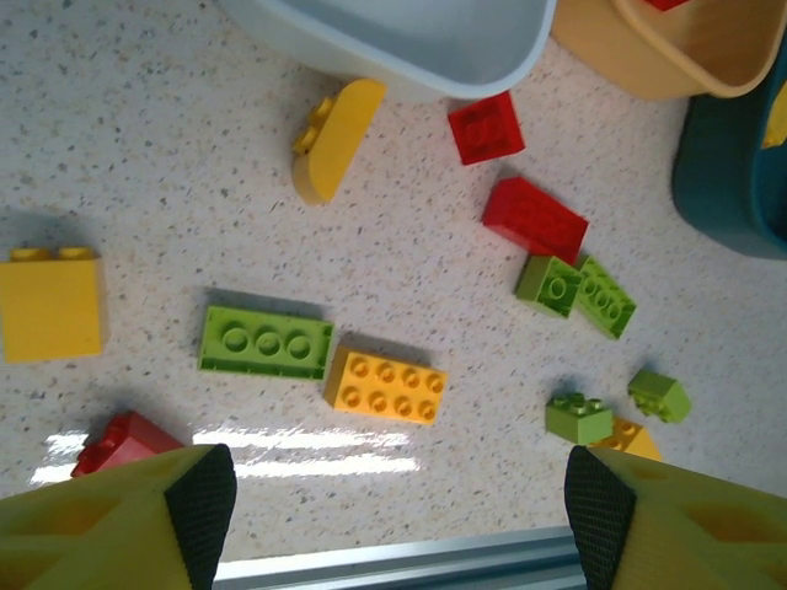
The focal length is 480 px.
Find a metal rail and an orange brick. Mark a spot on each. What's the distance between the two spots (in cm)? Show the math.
Metal rail: at (394, 572), depth ≈ 30.4 cm
Orange brick: at (385, 386), depth ≈ 26.0 cm
Offset in the image plane ≈ 12.8 cm
Depth offset = 30.4 - 26.0 = 4.4 cm
Straight-line distance = sqrt(offset in the image plane^2 + depth offset^2) = sqrt(12.8^2 + 4.4^2) = 13.5 cm
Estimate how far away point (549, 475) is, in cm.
34.8
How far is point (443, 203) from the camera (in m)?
0.286
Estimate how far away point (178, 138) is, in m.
0.222
